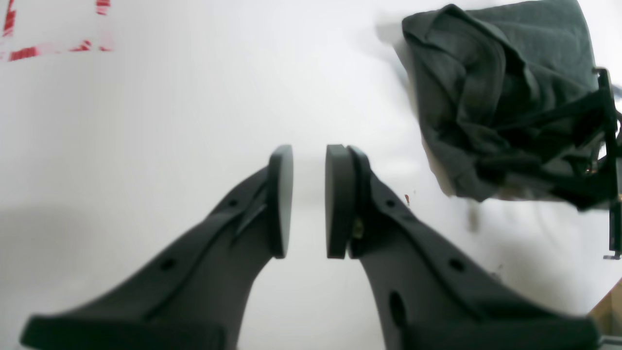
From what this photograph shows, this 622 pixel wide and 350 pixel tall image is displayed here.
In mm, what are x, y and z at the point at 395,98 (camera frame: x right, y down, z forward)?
(80, -80, 266)

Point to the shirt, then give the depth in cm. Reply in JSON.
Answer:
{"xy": [486, 87], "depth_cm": 27.0}

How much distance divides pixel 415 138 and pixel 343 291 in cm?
16.0

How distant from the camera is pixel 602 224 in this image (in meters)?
0.331

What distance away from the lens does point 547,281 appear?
284 mm

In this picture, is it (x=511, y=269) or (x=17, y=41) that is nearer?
(x=17, y=41)

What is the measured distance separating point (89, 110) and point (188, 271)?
21.3cm

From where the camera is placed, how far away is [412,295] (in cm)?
6.8

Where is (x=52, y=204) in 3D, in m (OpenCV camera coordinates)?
(-0.184, 0.019, 0.182)

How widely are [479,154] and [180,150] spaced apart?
0.277 m

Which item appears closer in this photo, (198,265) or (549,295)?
(198,265)

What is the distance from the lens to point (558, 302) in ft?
0.934

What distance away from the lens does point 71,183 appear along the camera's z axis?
187mm

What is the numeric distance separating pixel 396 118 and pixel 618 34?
0.438 meters

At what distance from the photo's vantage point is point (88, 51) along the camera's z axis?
8.09 inches

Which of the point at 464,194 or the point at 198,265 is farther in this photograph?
the point at 464,194

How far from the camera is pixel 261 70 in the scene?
0.778 ft

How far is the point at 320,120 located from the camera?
0.794 feet
